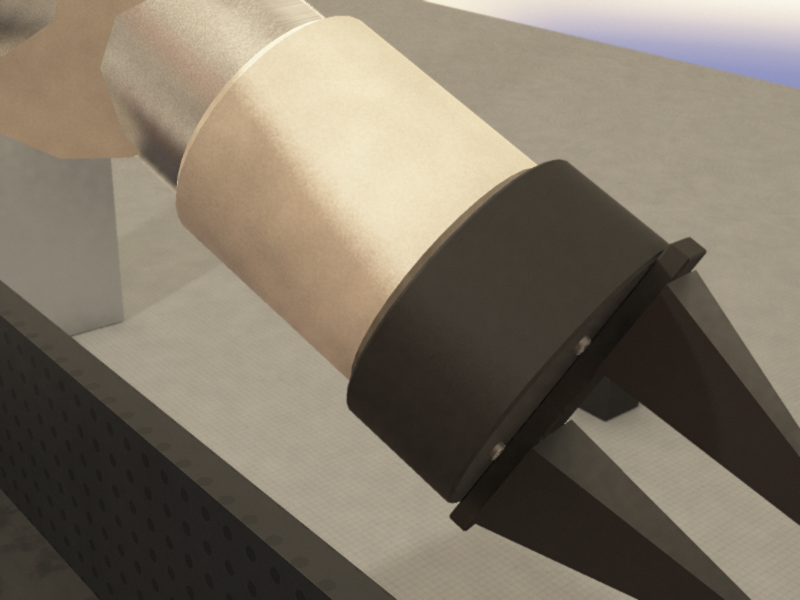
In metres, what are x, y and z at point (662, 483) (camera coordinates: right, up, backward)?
(0.426, -0.298, -1.886)

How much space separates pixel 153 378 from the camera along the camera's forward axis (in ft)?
7.115

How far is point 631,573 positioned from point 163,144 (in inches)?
6.26

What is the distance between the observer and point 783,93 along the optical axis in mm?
4274

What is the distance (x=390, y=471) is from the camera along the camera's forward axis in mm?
1899

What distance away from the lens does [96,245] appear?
2283mm

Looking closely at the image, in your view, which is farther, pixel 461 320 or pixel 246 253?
pixel 246 253

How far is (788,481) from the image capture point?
0.862 ft

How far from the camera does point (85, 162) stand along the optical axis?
220.8cm

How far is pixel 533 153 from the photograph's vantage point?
352.0cm

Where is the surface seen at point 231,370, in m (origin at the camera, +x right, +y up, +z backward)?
(-0.320, -0.134, -2.205)

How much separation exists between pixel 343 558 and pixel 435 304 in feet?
0.795

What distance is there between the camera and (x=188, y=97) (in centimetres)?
29.1

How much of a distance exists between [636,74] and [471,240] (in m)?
4.414

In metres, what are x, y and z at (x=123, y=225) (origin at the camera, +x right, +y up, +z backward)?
(-0.687, 0.185, -2.887)

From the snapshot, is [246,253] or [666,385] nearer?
[666,385]

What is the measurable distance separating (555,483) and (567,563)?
21mm

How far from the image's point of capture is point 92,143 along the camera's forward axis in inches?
12.23

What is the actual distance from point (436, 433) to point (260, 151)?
79 mm

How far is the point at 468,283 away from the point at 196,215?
0.262 feet
